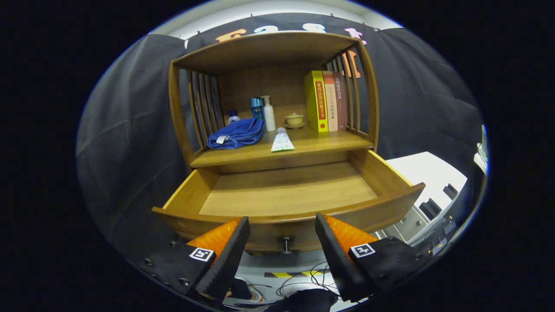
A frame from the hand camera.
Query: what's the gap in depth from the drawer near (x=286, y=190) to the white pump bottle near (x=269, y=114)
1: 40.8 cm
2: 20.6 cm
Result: 2
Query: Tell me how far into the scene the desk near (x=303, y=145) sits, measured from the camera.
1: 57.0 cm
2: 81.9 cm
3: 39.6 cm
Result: 3
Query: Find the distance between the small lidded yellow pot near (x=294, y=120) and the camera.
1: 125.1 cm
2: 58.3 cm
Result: 2
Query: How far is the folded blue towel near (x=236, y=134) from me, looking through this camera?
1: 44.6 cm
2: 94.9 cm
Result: 1
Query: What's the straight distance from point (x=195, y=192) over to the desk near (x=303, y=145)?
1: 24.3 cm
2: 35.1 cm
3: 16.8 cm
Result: 2
